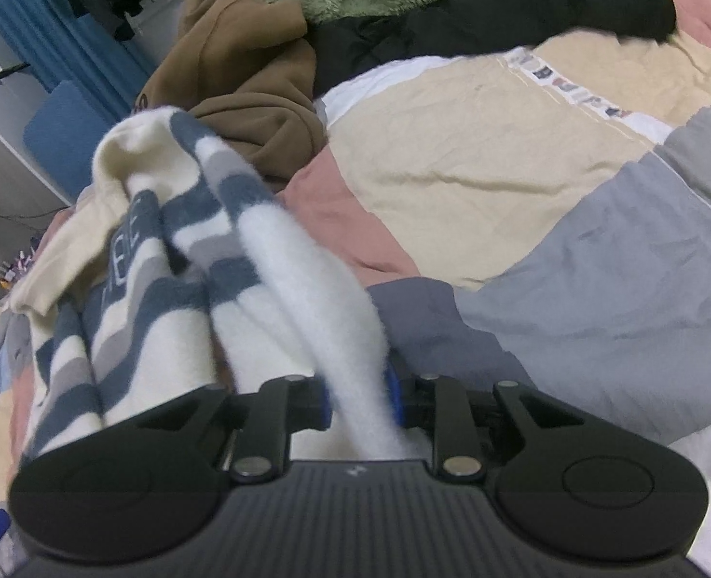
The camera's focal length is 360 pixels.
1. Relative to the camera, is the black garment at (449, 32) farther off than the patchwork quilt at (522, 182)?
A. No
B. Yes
B.
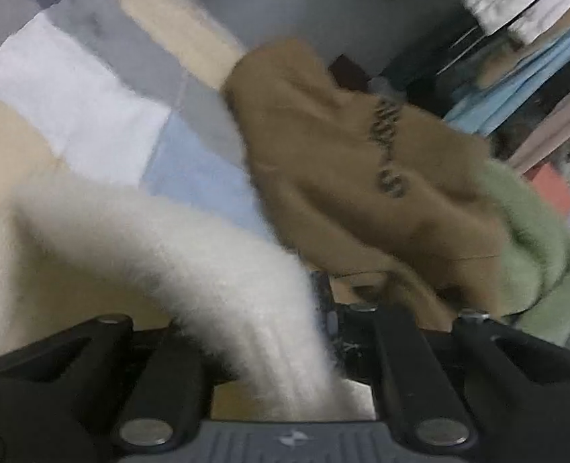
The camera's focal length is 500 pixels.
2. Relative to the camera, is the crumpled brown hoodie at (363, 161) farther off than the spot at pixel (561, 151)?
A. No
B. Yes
A.
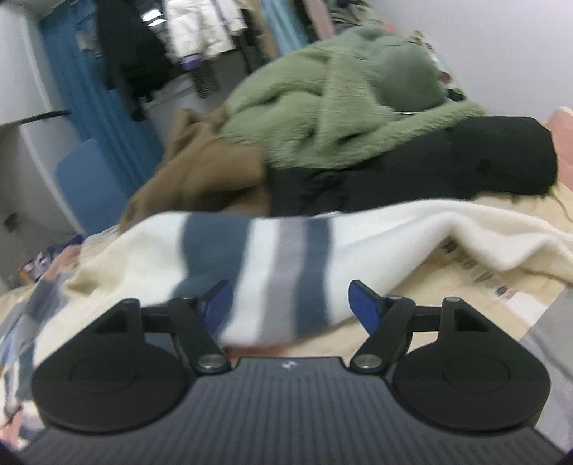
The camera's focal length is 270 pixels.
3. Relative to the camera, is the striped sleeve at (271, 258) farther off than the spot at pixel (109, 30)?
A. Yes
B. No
B.
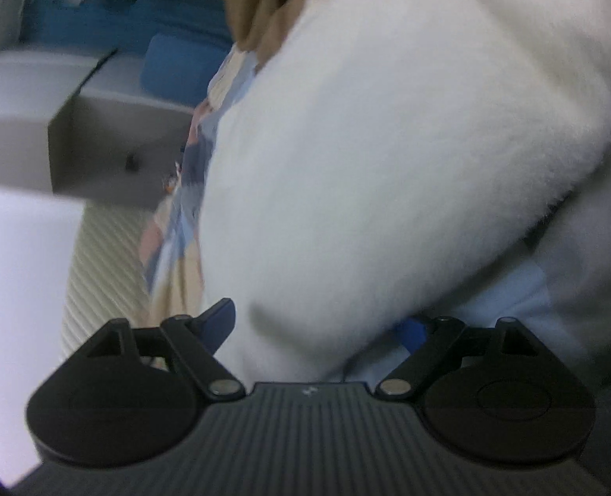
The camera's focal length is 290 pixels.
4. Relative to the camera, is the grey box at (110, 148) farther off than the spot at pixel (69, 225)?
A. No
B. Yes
B.
